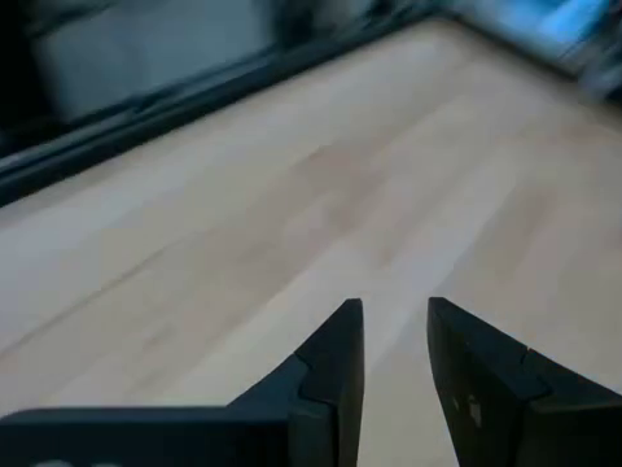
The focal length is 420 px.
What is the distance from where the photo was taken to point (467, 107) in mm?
543

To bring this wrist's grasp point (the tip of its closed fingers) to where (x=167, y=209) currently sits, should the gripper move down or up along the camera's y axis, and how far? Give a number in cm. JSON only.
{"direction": "up", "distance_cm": 4.0}

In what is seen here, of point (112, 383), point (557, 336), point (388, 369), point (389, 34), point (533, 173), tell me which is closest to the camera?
point (112, 383)

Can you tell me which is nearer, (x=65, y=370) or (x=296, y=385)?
(x=296, y=385)

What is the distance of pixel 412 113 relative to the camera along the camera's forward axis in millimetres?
514

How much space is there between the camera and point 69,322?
299mm

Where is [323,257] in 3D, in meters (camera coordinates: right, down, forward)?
(0.011, 0.020, 0.360)

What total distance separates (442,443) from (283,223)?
0.214 m

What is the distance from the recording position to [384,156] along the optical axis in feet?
1.493

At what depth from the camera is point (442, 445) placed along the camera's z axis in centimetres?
27.3

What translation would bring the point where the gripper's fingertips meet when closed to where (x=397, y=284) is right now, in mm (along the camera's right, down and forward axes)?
(52, 23, 243)

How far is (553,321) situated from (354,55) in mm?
428

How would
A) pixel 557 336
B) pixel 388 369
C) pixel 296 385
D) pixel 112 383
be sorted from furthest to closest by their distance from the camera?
pixel 557 336
pixel 388 369
pixel 112 383
pixel 296 385

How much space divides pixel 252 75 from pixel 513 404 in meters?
0.483

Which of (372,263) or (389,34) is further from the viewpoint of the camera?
(389,34)

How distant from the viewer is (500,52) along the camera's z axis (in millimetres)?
658

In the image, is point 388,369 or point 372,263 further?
point 372,263

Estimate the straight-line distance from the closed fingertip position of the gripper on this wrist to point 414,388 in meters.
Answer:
0.215

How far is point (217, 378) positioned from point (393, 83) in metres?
0.432

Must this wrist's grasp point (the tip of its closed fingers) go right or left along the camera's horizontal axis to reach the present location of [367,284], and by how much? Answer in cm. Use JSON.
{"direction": "right", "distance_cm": 2.6}

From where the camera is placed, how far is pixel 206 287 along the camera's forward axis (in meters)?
0.329

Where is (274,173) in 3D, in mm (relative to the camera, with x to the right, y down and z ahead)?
(-35, -58, 415)

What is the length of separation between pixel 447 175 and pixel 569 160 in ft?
0.610

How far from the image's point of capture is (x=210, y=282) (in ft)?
1.088

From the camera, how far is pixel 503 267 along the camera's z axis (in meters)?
0.376

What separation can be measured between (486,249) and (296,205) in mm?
186

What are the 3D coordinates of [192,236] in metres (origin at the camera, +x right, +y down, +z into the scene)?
(-0.096, 0.003, 0.356)
